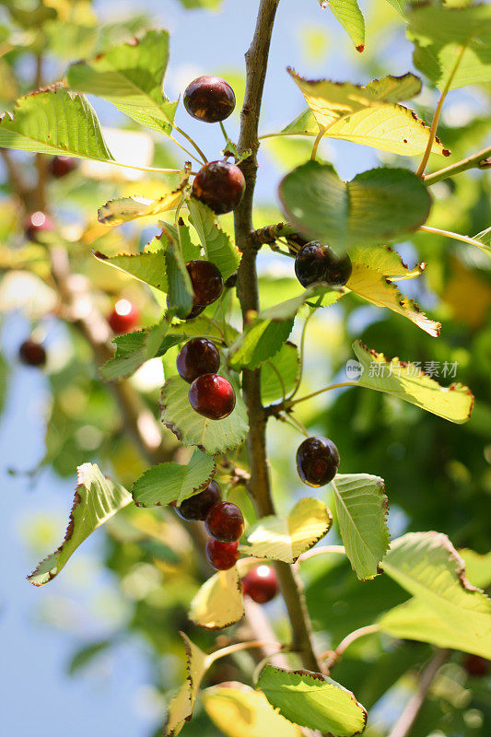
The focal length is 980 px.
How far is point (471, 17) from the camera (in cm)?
26.1
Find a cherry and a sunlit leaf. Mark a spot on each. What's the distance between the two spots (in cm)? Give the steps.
Cherry: at (321, 265), depth ≈ 30.3 cm
Sunlit leaf: at (355, 204), depth ≈ 26.9 cm
Gap in the image plane ≈ 1.5 cm
Depth gap = 30.3 - 26.9 = 3.4 cm
Total distance = √(gap in the image plane² + depth gap²) = √(1.5² + 3.4²) = 3.7 cm
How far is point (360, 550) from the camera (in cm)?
32.4
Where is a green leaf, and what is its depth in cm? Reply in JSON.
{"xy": [365, 113], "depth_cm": 30.1}
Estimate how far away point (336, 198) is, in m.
0.272
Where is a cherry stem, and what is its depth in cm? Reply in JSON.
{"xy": [438, 115], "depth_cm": 30.3}
